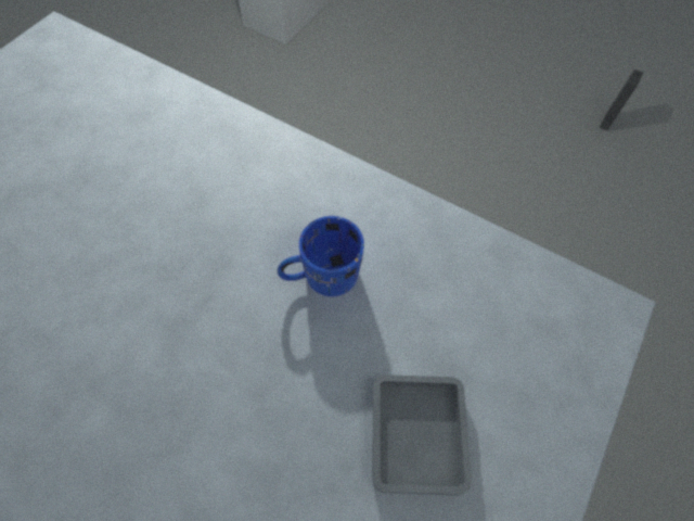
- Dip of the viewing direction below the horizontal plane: 61 deg
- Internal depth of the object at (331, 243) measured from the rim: 3.0 inches
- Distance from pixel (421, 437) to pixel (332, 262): 10.5 inches
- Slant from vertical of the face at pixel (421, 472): 90 deg
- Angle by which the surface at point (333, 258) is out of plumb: 90 deg
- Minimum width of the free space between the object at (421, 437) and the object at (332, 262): 5.1 inches
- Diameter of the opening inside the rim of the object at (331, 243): 3.1 inches
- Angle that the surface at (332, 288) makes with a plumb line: 4 deg
